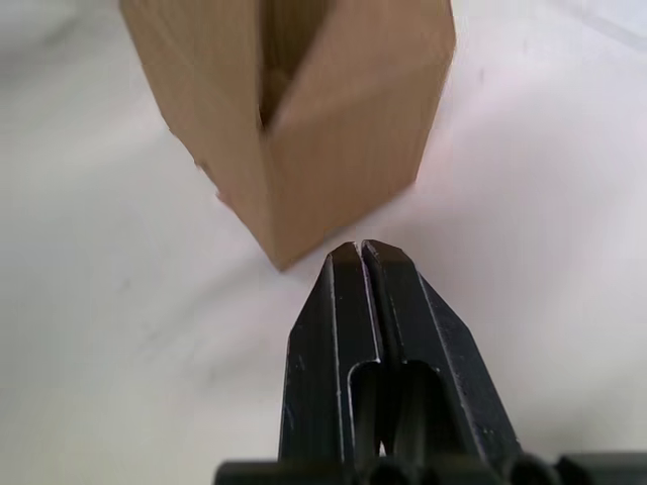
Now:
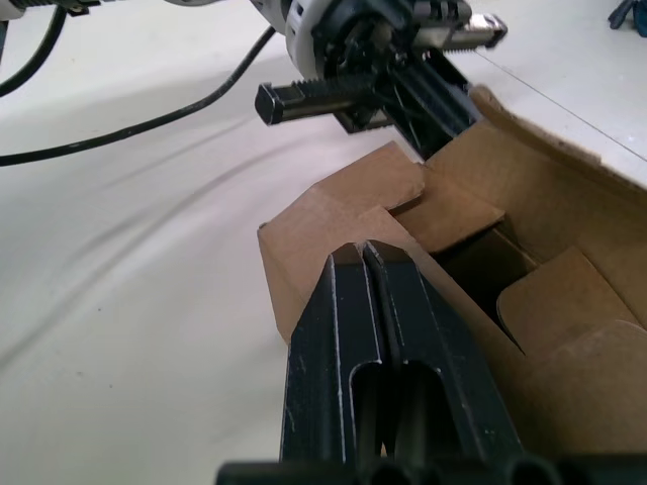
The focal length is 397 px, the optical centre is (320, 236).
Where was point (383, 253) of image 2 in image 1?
on the gripper
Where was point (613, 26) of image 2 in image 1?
out of view
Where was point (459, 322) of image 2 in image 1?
on the gripper
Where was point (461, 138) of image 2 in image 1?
out of view
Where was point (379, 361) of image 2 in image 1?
on the gripper
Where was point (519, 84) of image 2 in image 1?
out of view
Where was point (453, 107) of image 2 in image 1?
out of view
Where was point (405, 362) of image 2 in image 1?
on the gripper
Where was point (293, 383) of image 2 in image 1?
on the gripper
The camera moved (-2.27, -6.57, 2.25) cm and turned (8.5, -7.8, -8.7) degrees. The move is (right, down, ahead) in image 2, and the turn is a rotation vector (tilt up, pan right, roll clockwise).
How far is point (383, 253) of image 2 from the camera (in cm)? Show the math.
In image 1: it moves with the camera, so can't triangulate
Estimated depth ≈ 8.9 cm
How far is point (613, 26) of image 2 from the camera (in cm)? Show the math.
In image 1: out of view, so can't triangulate
Estimated depth ≈ 32.0 cm
